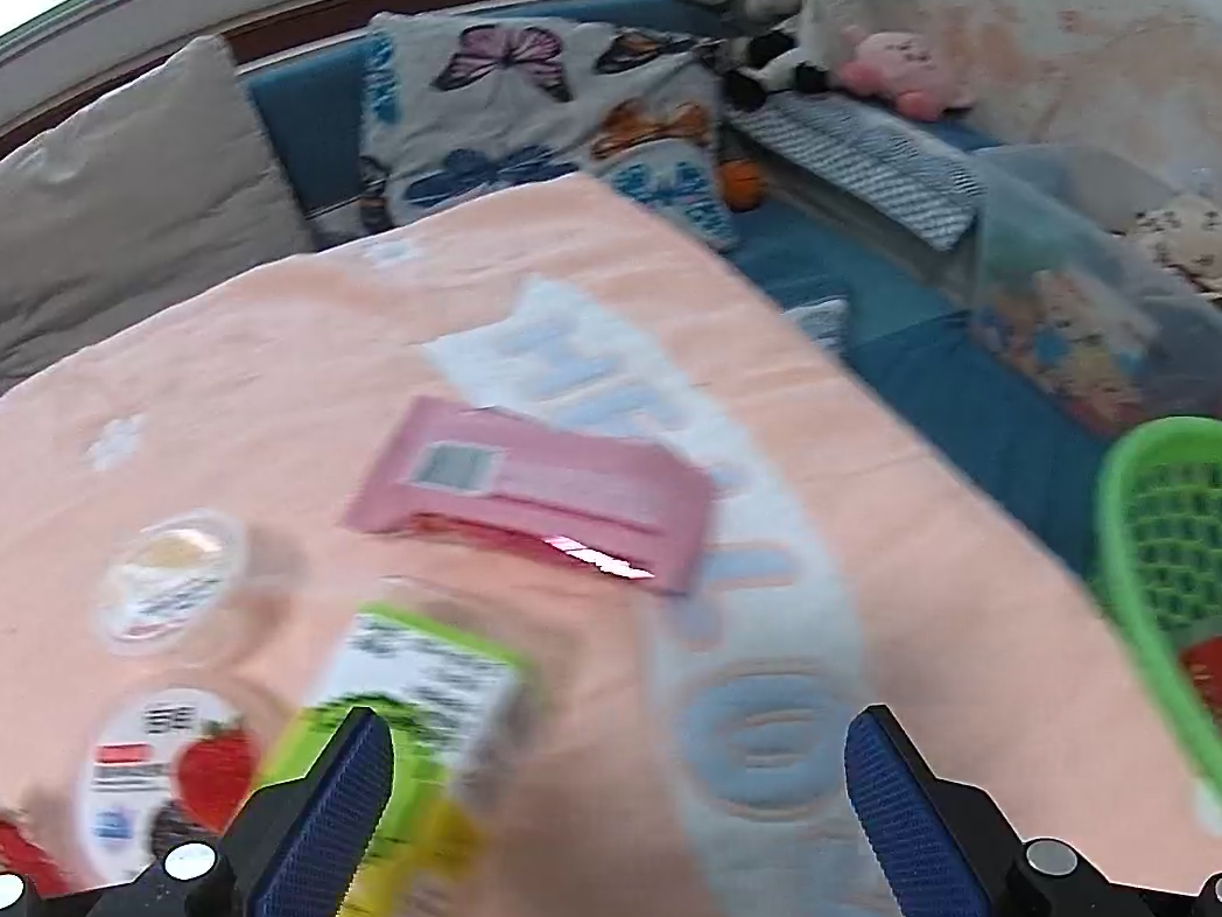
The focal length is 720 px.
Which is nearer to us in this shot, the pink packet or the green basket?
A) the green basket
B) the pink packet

B

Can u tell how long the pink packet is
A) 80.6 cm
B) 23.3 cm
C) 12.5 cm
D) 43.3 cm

C

